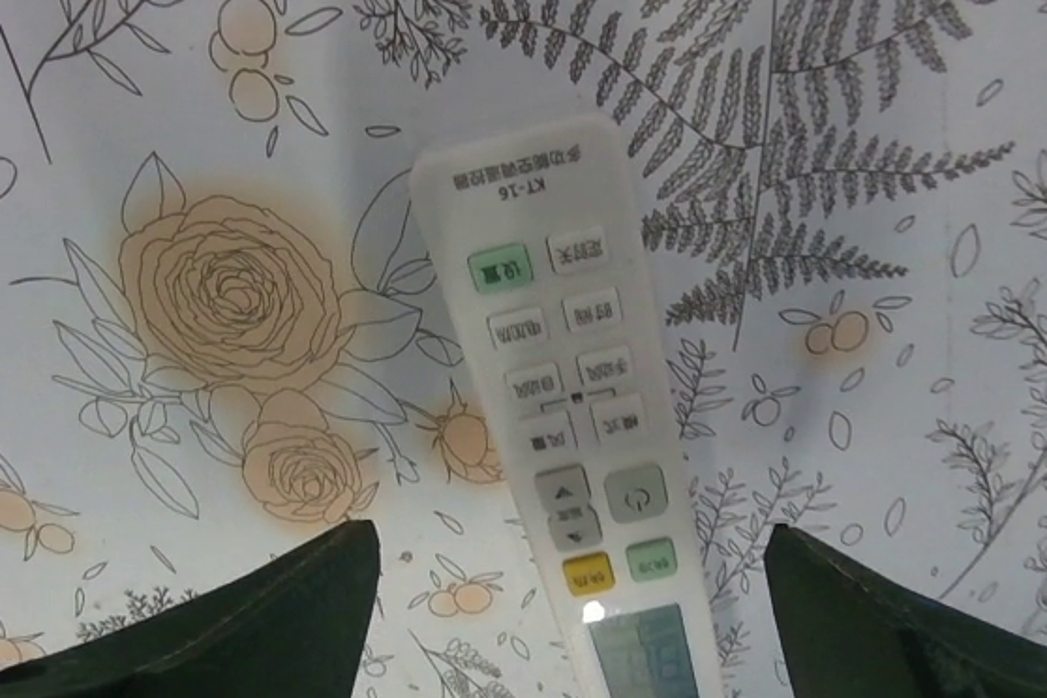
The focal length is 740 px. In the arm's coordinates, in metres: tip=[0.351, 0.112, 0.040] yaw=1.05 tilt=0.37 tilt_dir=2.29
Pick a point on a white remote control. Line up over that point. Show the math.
White remote control: pixel (528, 222)
Spot straight below the gripper: (569, 531)
Offset right in the picture ≈ -0.006 m
Offset up in the picture ≈ 0.063 m
Picture right, in the arm's axes = (cos(yaw), sin(yaw)) = (cos(1.05), sin(1.05)) = (0.498, 0.867)
Picture up, in the arm's axes = (-sin(yaw), cos(yaw)) = (-0.867, 0.498)
Move = offset right × picture right + offset up × picture up = -0.006 × (0.498, 0.867) + 0.063 × (-0.867, 0.498) = (-0.058, 0.026) m
New position = tip + move = (0.351, 0.112) + (-0.058, 0.026) = (0.293, 0.138) m
Distance to move = √((-0.058)² + 0.026²) = 0.064 m
Lined up already (within 0.02 m)? 0.064 ≥ 0.02, so no
